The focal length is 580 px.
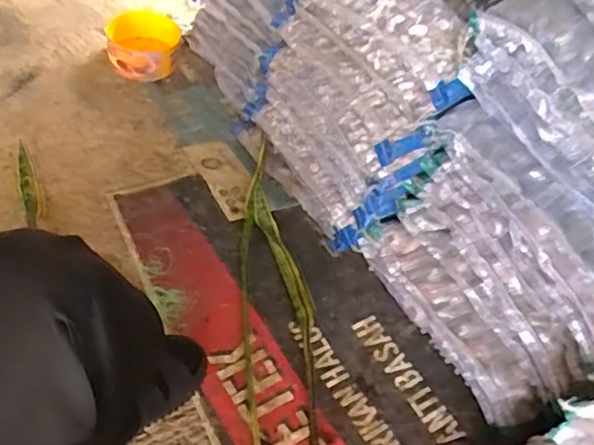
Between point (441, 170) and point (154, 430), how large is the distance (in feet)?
1.671

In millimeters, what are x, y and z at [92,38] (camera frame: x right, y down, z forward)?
(-433, -392, 1197)

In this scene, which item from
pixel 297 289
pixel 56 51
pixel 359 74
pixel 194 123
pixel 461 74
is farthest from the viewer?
pixel 56 51

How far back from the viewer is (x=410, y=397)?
0.847 meters

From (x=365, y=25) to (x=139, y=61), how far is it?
0.553 metres

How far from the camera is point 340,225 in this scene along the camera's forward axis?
0.909m

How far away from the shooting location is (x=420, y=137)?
746 mm

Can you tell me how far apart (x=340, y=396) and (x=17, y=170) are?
64.0cm

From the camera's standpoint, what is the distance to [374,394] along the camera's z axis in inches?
32.85

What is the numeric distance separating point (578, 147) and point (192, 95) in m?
0.739

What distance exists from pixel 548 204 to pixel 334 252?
0.350 m

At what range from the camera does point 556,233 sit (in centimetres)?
67.6

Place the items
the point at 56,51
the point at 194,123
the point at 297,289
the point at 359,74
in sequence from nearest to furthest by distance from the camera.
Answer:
the point at 359,74 < the point at 297,289 < the point at 194,123 < the point at 56,51

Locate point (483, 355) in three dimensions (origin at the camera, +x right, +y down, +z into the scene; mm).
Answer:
(245, 179, 824)

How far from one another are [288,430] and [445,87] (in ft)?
1.535

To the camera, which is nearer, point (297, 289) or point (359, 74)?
point (359, 74)

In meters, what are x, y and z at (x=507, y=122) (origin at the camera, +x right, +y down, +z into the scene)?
(0.212, -0.102, 0.650)

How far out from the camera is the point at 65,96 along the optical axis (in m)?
1.096

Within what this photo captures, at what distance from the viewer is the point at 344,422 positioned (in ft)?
2.604

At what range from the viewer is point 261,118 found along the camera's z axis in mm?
1015

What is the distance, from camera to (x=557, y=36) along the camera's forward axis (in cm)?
56.7

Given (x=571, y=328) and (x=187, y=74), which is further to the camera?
(x=187, y=74)
